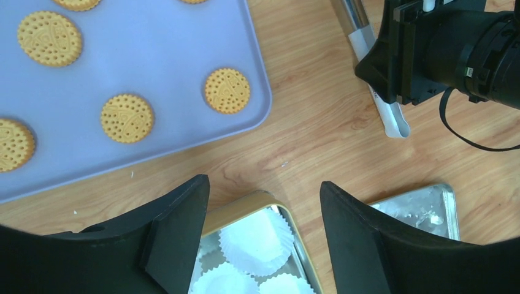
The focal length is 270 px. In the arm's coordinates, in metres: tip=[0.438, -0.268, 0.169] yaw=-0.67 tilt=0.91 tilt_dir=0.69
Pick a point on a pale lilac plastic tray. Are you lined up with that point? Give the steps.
Pale lilac plastic tray: at (159, 42)
Where the gripper would land if lowered vertically: (231, 166)
Error right in the picture ≈ -0.076 m
Error up in the picture ≈ 0.127 m
Picture right, in the arm's axes = (cos(yaw), sin(yaw)) = (cos(-0.67), sin(-0.67)) = (0.784, -0.621)
Picture up, in the arm's axes = (-sin(yaw), cos(yaw)) = (0.621, 0.784)
Move = error right × picture right + error up × picture up = -0.076 × (0.784, -0.621) + 0.127 × (0.621, 0.784) = (0.019, 0.147) m
Target = tip + move = (0.438, -0.268) + (0.019, 0.147) = (0.457, -0.121) m
Distance to move = √(0.019² + 0.147²) = 0.148 m
Lined up (within 0.02 m)? 0.148 ≥ 0.02, so no
